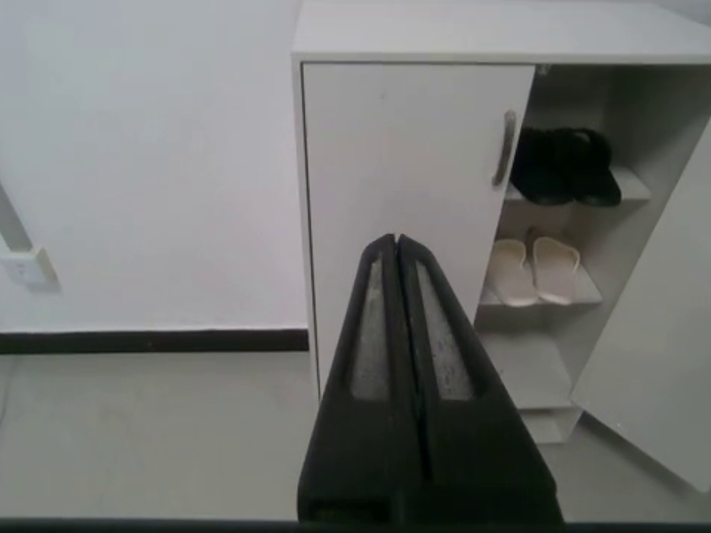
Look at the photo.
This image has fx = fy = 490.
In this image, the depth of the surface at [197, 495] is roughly 80.7 centimeters.
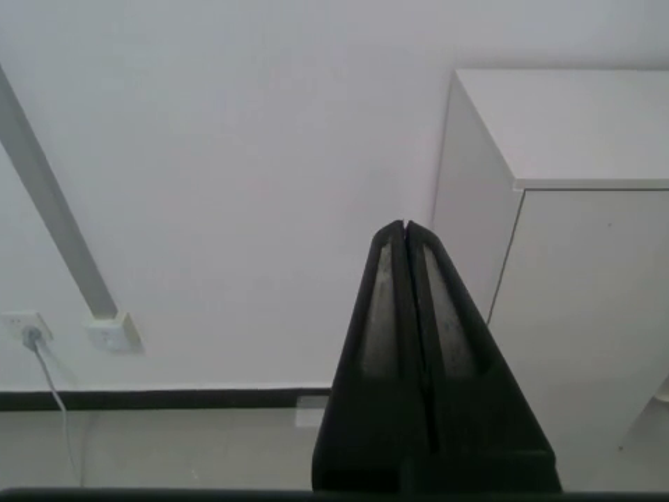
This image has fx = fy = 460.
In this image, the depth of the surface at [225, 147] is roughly 56.0 centimeters.
